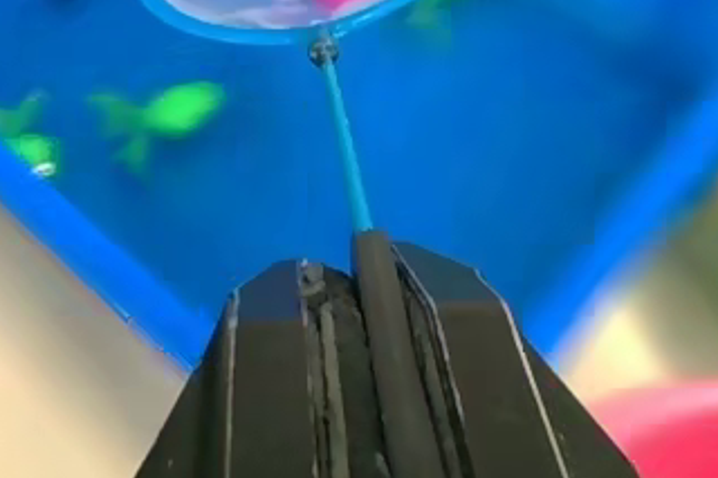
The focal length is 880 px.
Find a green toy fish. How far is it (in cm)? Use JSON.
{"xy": [180, 108], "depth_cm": 25.6}
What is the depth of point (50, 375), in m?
0.236
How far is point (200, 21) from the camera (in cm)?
19.4
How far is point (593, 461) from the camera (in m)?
0.060
